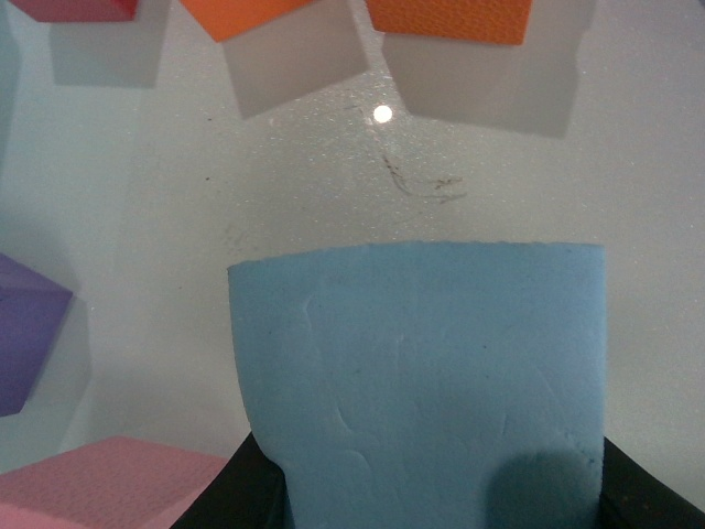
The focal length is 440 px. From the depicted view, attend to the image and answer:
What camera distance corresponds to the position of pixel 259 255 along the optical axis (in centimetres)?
18.8

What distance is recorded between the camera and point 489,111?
0.17 metres

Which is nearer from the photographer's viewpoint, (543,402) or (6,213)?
(543,402)

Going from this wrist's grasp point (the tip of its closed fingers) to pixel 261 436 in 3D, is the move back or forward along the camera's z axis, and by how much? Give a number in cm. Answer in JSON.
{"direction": "back", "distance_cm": 2.8}

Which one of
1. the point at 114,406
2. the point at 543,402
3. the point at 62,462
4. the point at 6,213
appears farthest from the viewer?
the point at 6,213

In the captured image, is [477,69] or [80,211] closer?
[477,69]

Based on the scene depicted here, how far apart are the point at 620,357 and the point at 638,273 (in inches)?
1.19

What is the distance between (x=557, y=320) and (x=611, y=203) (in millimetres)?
120

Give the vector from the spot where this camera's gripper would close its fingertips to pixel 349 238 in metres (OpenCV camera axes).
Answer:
(-0.009, -0.035, 0.079)

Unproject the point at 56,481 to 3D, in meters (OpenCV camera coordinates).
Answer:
(-0.099, 0.071, 0.145)

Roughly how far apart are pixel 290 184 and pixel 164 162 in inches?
2.56

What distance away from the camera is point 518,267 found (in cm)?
6.1

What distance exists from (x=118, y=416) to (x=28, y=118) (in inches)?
6.38

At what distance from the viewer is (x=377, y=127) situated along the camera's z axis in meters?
0.18

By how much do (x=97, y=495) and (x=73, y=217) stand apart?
13.6cm

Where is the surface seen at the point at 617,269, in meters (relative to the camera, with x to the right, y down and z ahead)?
(0.094, 0.000, 0.155)

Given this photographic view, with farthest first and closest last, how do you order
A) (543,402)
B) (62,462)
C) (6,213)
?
1. (6,213)
2. (62,462)
3. (543,402)

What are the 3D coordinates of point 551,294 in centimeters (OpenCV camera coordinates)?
(2.8, 0.3, 6.1)

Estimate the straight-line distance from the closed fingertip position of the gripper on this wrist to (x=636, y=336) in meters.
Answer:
0.10

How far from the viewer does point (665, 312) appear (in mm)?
151

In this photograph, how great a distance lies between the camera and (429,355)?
6.3 cm

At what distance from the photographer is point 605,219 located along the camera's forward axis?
158 millimetres

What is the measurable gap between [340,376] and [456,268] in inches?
0.91

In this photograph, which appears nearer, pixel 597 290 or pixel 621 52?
pixel 597 290

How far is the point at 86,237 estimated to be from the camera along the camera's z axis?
21.1 cm

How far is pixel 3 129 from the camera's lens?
23.1cm

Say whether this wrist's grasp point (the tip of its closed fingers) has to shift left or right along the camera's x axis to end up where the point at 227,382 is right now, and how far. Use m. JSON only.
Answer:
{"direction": "left", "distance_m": 0.061}
